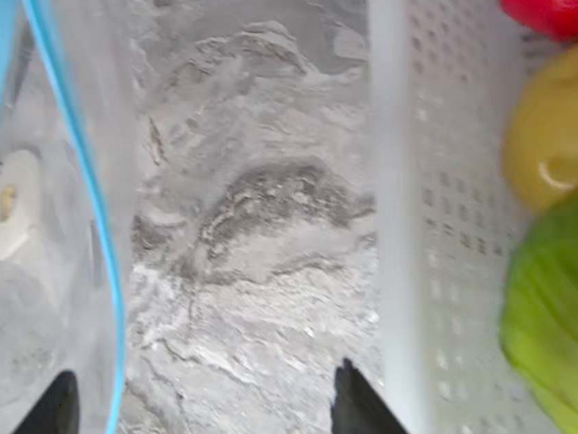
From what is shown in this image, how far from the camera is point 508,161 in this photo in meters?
0.228

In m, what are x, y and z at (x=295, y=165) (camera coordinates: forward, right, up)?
(0.327, 0.003, 0.034)

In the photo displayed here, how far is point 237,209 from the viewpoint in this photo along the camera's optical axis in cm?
34.4

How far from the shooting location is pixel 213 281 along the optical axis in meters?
0.342

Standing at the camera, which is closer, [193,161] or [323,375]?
[323,375]

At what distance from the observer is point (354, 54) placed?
321mm

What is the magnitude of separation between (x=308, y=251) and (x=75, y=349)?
0.231 metres

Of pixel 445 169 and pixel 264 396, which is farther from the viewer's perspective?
pixel 264 396

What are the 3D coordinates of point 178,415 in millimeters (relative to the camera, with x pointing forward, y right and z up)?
(335, -79, -125)

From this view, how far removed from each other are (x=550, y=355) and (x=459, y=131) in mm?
88

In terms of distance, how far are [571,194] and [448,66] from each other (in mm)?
68

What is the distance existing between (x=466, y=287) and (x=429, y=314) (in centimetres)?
3.1

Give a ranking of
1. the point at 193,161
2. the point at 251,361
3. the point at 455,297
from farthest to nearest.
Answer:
1. the point at 193,161
2. the point at 251,361
3. the point at 455,297

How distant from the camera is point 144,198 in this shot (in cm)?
39.3

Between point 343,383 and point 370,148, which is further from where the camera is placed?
point 370,148

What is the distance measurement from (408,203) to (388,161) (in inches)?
0.66

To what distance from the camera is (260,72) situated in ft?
1.172

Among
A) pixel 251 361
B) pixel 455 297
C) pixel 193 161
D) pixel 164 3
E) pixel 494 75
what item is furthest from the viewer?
pixel 164 3

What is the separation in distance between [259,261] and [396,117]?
167mm

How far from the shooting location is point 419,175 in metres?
0.185

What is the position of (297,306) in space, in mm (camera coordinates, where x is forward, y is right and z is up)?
(308, 3, -50)

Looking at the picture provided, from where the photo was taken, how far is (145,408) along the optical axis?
0.349 m

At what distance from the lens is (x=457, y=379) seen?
18.2 centimetres
